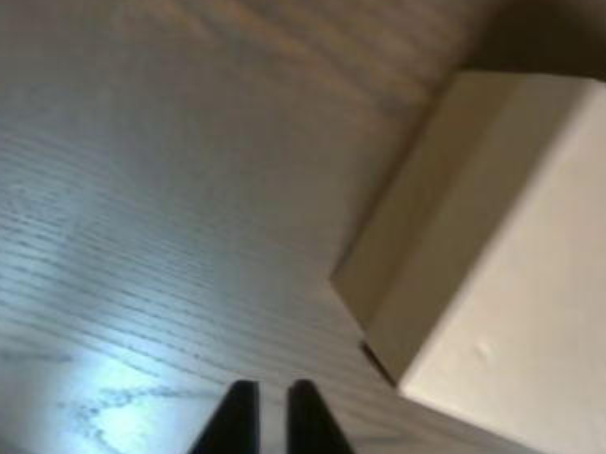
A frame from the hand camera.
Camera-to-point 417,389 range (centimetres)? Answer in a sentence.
The distance from the camera to point 417,389 is 21 centimetres.
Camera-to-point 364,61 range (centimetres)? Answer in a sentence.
The distance from the camera to point 364,61 is 27 centimetres.
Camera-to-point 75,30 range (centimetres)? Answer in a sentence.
The distance from the camera to point 75,30 is 23 centimetres.
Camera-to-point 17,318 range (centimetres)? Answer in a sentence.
The distance from the camera to point 17,318 is 26 centimetres.
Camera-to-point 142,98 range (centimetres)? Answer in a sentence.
The distance from the camera to point 142,98 is 25 centimetres.
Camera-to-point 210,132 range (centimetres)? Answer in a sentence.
The distance from the camera to point 210,132 is 26 centimetres.
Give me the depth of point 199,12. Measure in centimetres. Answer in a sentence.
Point 199,12 has a depth from the camera of 24 centimetres.
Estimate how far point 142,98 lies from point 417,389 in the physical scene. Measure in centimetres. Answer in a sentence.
A string stretched from point 417,389 to point 142,98 would measure 18 centimetres.
